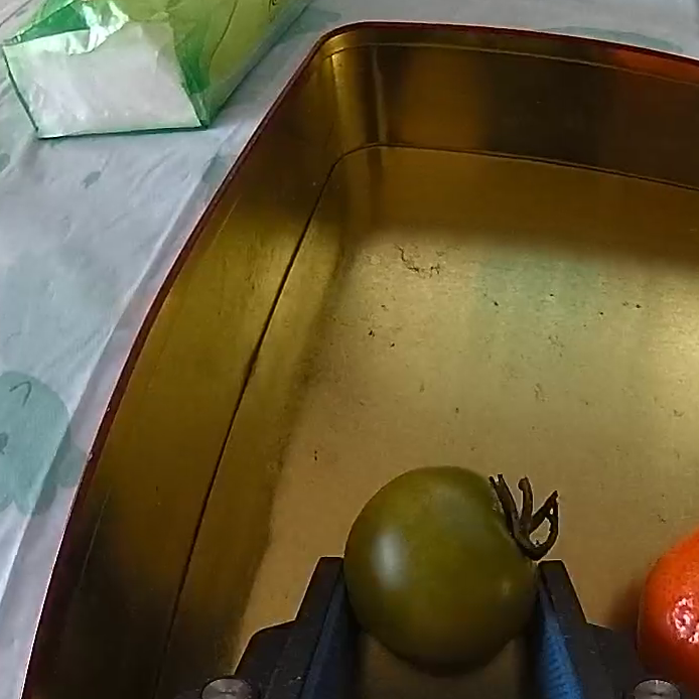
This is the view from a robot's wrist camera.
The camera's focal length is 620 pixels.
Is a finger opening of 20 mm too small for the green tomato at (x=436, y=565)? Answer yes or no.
yes
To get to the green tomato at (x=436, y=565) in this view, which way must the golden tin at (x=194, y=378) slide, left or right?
right
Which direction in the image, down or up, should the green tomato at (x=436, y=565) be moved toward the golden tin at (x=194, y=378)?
up
